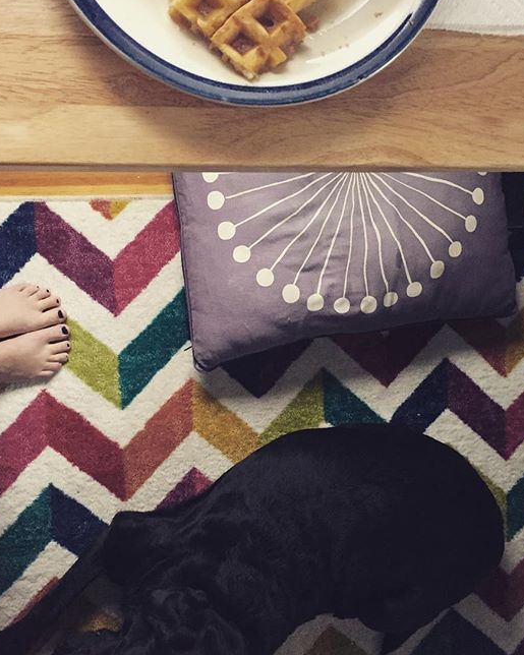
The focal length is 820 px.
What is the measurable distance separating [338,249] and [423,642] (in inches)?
25.9

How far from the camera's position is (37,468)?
1229mm

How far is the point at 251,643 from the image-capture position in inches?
39.2

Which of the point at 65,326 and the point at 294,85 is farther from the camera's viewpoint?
the point at 65,326

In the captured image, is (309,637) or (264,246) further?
(309,637)

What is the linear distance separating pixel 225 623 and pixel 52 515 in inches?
15.3

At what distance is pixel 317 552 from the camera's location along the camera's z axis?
3.32 feet

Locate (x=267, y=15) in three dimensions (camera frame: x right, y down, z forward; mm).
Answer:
(4, -247, 652)

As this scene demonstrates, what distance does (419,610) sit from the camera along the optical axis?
1088 mm

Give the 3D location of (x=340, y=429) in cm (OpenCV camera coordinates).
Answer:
(10, 13, 106)

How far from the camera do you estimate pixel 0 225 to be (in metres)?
1.21

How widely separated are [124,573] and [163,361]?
1.02 feet

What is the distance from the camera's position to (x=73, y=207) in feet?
4.03

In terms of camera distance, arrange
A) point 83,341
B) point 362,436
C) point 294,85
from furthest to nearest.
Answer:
point 83,341 → point 362,436 → point 294,85

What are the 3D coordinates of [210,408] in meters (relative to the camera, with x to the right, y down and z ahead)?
(-0.08, 0.12, 1.26)

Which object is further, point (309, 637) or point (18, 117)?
point (309, 637)

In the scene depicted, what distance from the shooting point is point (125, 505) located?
1.25 meters

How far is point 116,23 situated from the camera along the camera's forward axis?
62cm

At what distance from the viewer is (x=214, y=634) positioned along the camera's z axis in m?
0.94

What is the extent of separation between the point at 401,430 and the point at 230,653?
1.15 ft

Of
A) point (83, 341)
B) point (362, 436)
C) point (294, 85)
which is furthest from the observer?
point (83, 341)

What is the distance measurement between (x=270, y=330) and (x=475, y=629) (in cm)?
61

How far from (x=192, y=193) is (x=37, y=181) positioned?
0.29 metres
